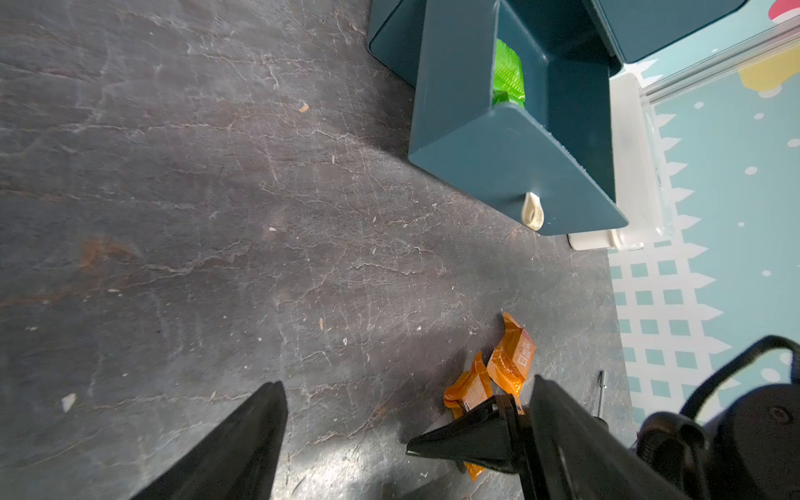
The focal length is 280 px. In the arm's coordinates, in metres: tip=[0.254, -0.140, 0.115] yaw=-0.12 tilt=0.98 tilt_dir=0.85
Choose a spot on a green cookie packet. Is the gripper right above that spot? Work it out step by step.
Green cookie packet: at (509, 86)
Going straight down, the gripper lands at: (294, 370)
Error right in the image ≈ 0.114 m
Error up in the image ≈ 0.198 m
Image right, in the arm's axes = (cos(yaw), sin(yaw)) = (cos(-0.12), sin(-0.12)) = (0.993, -0.120)
Image up, in the arm's axes = (-sin(yaw), cos(yaw)) = (0.120, 0.993)
Move = error right * image right + error up * image up = 0.114 * (0.993, -0.120) + 0.198 * (0.120, 0.993) = (0.137, 0.183) m
Goal = tip + move = (0.254, -0.140) + (0.137, 0.183) = (0.391, 0.043) m
Length of the move = sqrt(0.137^2 + 0.183^2) = 0.229 m
Lined up (within 0.02 m)? 0.229 >= 0.02, so no
